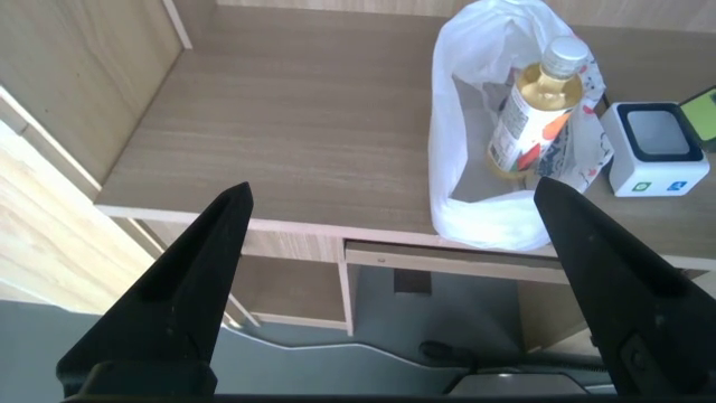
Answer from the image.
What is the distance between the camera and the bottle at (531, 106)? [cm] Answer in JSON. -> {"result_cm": 38.4}
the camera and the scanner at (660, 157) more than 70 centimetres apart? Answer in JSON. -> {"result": false}
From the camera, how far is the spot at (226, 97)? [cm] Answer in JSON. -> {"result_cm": 55.3}
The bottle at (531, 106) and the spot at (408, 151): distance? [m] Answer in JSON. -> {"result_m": 0.165}
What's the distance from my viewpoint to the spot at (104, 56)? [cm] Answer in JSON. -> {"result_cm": 45.9}
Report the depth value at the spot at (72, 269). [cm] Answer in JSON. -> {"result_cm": 71.2}
